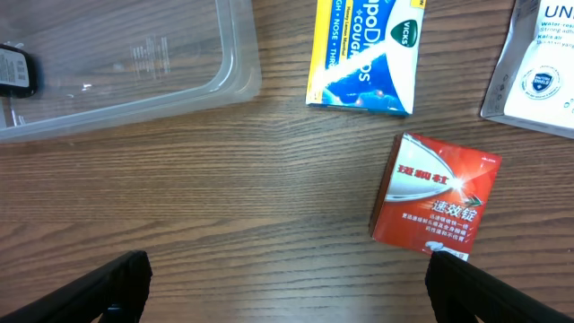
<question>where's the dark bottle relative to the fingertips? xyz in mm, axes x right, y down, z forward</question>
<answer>(-274, -126, 203)</answer>
